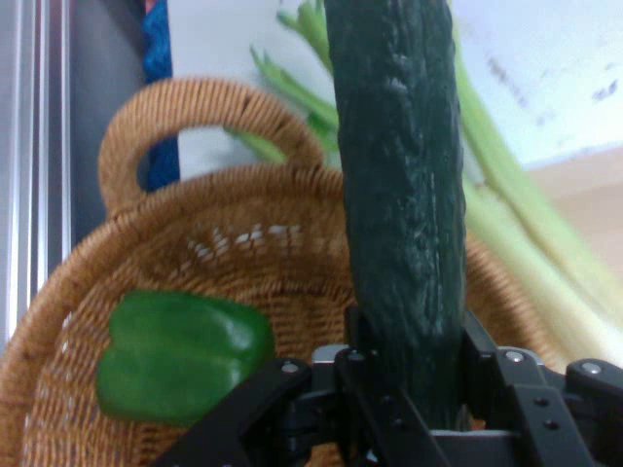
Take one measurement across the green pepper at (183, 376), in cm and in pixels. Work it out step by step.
Actual size ≈ 6.0 cm
Edge pixels: (178, 426), (193, 295)
Size in pixels = √((193 − 178)² + (426 − 295)²) = 132 px
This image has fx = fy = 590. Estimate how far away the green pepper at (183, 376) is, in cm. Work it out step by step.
Distance = focal length × actual size ÷ size in pixels = 590 × 6.0 ÷ 132 = 26.8 cm
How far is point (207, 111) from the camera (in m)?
0.248
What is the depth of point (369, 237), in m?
0.152
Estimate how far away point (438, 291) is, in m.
0.151
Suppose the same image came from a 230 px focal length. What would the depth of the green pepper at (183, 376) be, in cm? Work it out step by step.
Distance = focal length × actual size ÷ size in pixels = 230 × 6.0 ÷ 132 = 10.5 cm
